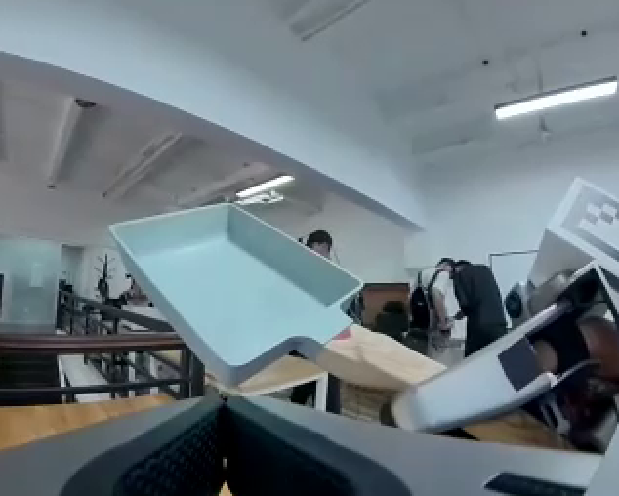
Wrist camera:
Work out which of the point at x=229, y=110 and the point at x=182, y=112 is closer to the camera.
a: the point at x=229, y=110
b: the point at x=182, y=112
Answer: b
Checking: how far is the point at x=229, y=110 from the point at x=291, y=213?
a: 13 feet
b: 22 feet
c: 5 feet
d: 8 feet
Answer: a
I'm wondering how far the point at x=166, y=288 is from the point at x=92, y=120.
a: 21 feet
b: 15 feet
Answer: b
